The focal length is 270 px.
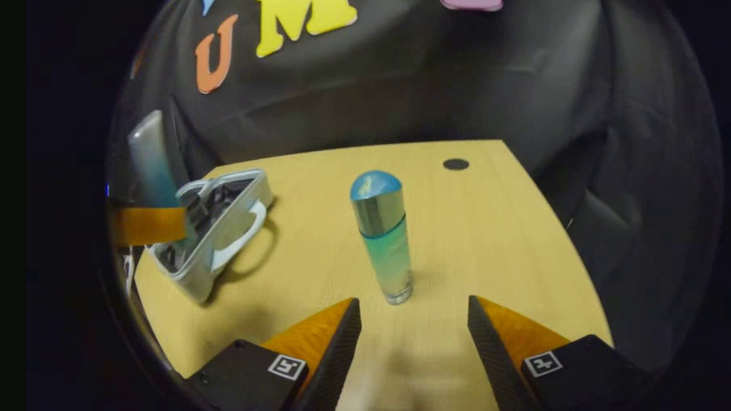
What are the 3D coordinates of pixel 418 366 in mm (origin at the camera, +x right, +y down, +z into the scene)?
(45, 179, 210)

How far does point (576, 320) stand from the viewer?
19.8 centimetres

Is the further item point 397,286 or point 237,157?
point 237,157

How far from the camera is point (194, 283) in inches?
11.58

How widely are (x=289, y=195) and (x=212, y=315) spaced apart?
1.112ft

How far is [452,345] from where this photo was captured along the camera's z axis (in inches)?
8.90

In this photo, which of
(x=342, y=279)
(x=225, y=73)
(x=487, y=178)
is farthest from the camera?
(x=225, y=73)

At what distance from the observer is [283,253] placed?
40.2 cm

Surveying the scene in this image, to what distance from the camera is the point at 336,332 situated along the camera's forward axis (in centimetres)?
11.2

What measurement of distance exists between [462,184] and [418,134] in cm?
31.4

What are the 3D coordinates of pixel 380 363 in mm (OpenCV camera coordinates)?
(7, 179, 221)

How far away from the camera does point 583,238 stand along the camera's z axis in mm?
745

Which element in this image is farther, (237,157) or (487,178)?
(237,157)

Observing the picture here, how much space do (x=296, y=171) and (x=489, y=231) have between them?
20.03 inches

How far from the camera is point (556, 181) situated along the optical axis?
73.1 centimetres

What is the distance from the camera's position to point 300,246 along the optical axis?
0.411 metres

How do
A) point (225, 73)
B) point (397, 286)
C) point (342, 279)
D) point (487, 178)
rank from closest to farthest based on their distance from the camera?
point (397, 286) < point (342, 279) < point (487, 178) < point (225, 73)

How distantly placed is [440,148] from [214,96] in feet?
2.579

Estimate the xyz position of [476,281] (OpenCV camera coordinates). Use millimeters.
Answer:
(133, 105, 290)

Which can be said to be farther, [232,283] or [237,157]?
[237,157]

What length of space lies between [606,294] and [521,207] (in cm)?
71.9

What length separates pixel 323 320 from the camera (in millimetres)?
125

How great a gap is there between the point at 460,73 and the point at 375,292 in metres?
0.641
